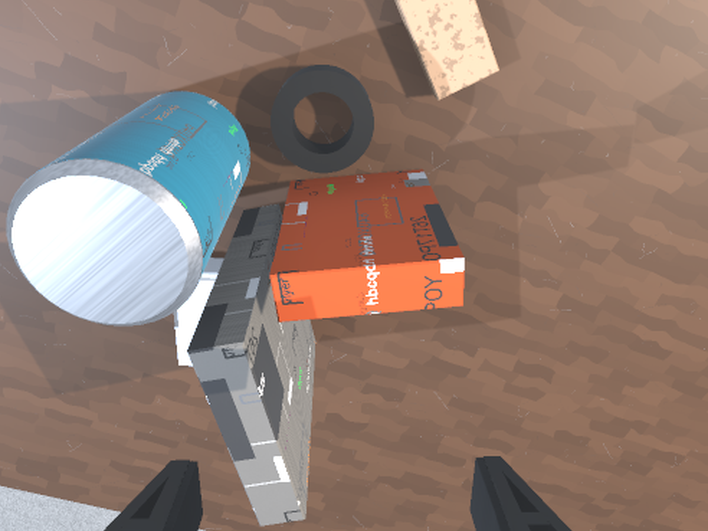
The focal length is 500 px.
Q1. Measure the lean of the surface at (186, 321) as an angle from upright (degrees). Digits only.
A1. 90

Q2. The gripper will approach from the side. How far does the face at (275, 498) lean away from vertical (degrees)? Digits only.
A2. 90

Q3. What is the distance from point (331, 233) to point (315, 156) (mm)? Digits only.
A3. 59

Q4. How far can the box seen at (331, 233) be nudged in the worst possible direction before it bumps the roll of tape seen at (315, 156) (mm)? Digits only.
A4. 9

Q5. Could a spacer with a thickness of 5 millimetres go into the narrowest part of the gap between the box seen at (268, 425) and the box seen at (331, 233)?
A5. yes

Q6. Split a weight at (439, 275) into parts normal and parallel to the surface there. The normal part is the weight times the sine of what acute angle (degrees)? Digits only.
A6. 90

